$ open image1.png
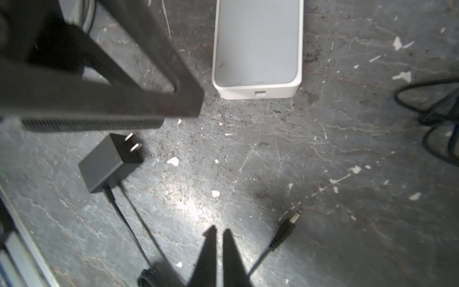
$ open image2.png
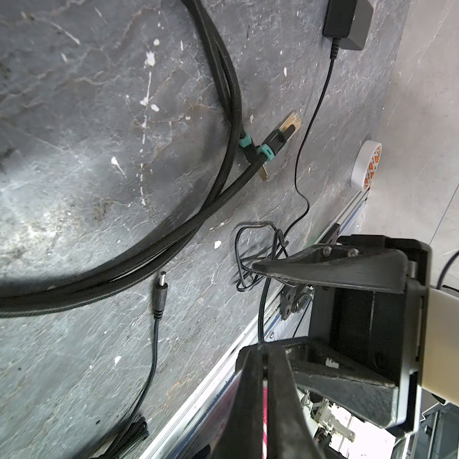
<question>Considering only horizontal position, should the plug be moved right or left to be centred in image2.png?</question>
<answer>left</answer>
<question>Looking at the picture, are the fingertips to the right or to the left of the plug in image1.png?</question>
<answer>right</answer>
